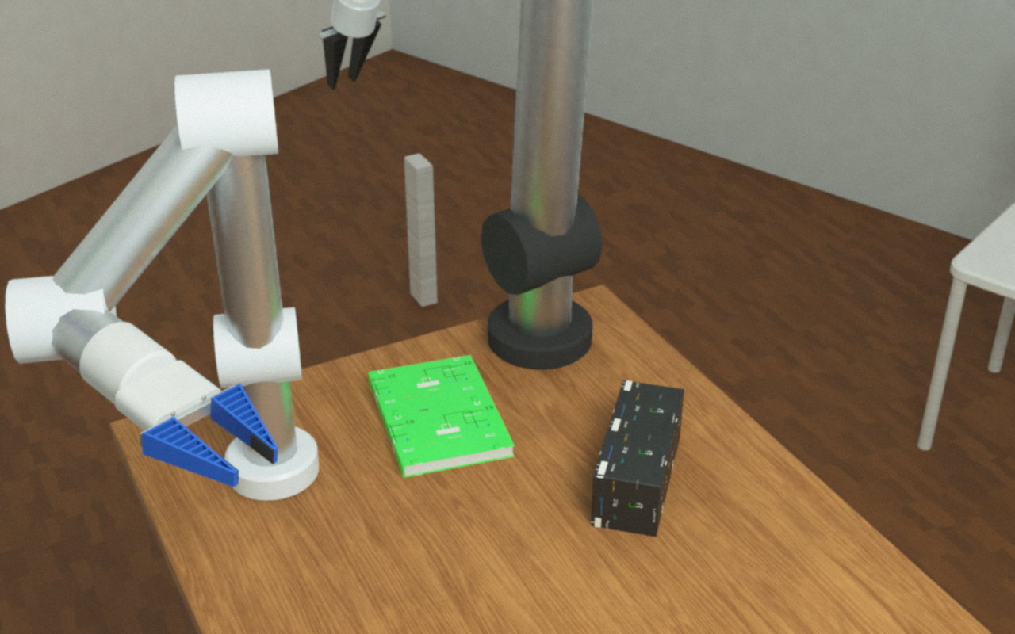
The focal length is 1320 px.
Relative to the camera, the book located at column 439, row 416 sits at a depth of 1.61 m.
Relative to the camera, the spot at pixel column 276, row 383 sits at a depth of 1.45 m.
distance from the book located at column 439, row 416 to the box located at column 637, row 459 is roughly 0.28 m
Of the spot at pixel column 650, row 490 and the spot at pixel column 224, row 468, the more distant from the viewpoint is the spot at pixel column 650, row 490.
